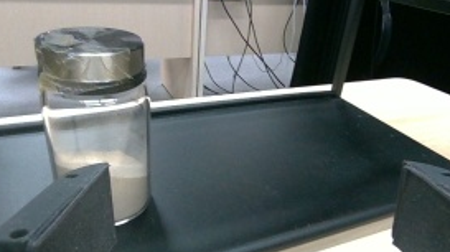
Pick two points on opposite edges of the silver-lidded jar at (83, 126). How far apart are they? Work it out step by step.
Actual size ≈ 5.6 cm
Edges: (44, 131), (149, 119)
Apparent size = √((149 - 44)² + (131 - 119)²) = 106 px
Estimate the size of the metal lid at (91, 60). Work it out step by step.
Actual size ≈ 4.8 cm
Edges: (38, 60), (142, 60)
Apparent size = 142 - 38 = 104 px
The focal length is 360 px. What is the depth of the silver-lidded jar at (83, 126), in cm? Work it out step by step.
Distance = focal length · actual size / apparent size = 360 · 5.6 / 106 = 19.0 cm
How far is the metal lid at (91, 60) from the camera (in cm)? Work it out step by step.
Distance = focal length · actual size / apparent size = 360 · 4.8 / 104 = 16.6 cm
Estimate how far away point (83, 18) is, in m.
1.361
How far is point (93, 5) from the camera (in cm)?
134.9
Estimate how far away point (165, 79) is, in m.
2.106
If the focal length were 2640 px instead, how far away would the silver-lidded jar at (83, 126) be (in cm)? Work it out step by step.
Distance = focal length · actual size / apparent size = 2640 · 5.6 / 106 = 139.5 cm
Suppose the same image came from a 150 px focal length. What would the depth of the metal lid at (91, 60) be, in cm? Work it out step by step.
Distance = focal length · actual size / apparent size = 150 · 4.8 / 104 = 6.9 cm
